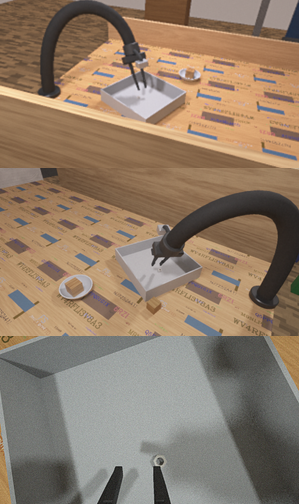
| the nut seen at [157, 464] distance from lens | 14.8 cm. |
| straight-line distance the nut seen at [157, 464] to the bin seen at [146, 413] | 6.0 cm. |
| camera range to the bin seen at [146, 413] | 16.4 cm. |
